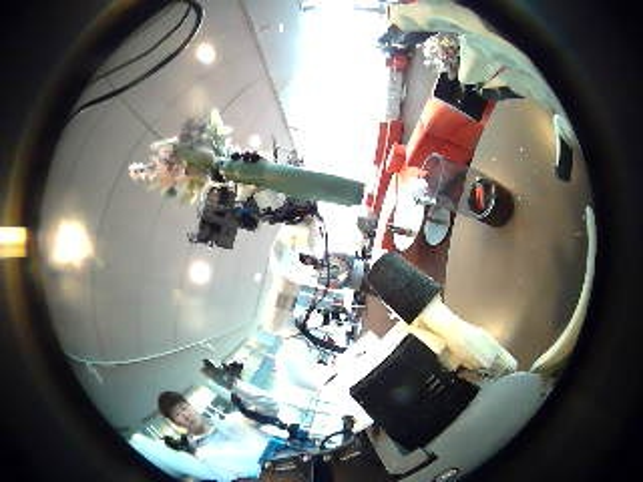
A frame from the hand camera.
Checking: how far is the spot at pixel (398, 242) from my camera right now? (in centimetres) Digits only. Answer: 180.0
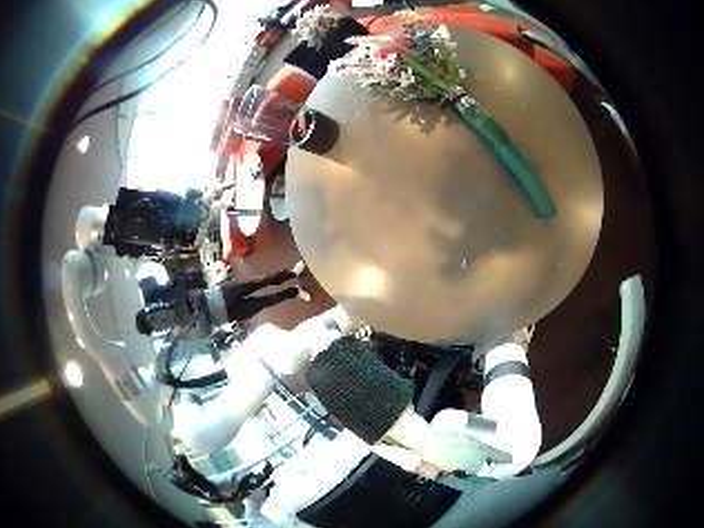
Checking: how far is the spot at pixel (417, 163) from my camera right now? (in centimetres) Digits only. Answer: 29.9
